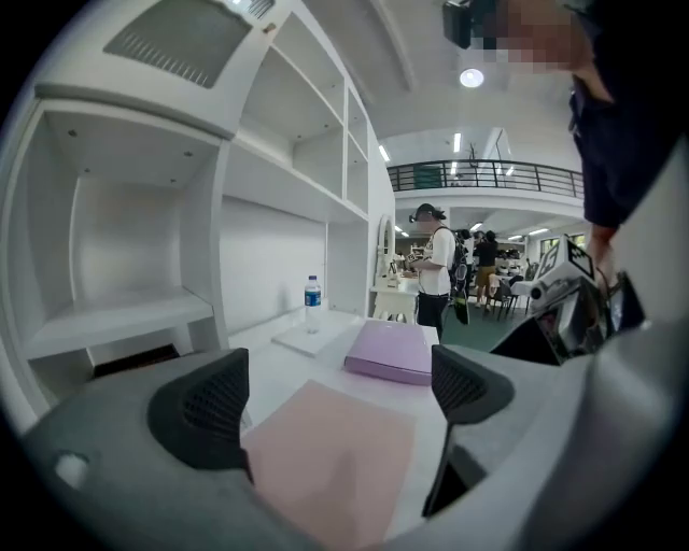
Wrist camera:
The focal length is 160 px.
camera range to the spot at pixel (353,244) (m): 0.835
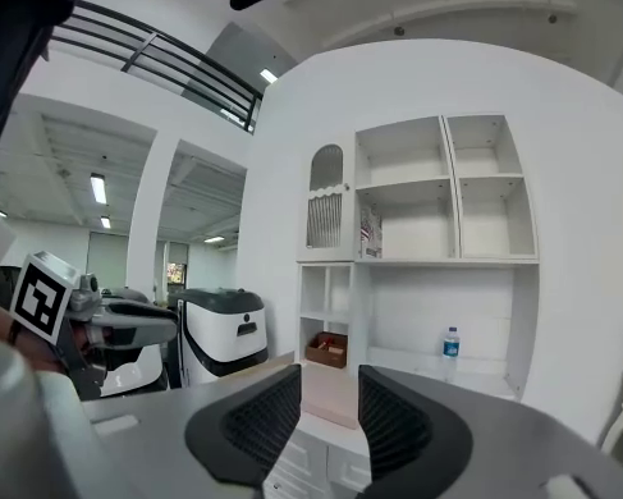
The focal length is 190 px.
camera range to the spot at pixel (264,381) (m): 0.081
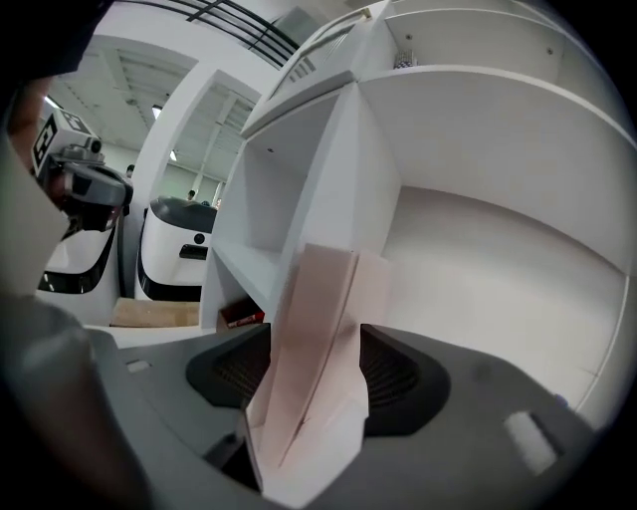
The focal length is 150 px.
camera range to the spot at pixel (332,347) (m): 0.084
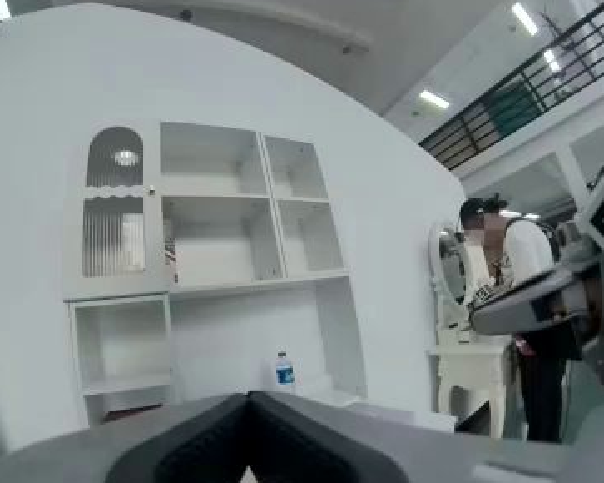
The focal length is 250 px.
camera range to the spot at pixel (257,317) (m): 1.036
